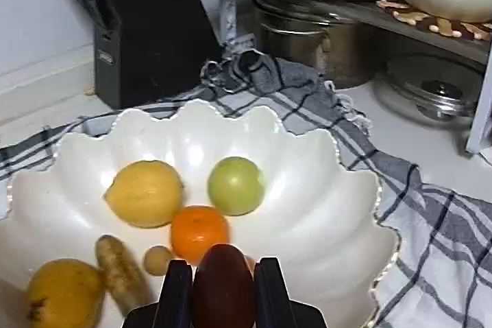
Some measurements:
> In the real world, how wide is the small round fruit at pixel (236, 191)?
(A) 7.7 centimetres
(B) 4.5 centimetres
(B)
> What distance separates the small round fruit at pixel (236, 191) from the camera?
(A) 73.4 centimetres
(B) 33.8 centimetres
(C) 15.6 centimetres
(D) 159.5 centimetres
(B)
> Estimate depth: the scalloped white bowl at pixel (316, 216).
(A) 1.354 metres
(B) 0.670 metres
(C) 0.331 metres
(C)
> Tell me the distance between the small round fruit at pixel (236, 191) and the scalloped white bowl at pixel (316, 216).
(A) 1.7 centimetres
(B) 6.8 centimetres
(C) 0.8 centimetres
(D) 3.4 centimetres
(B)
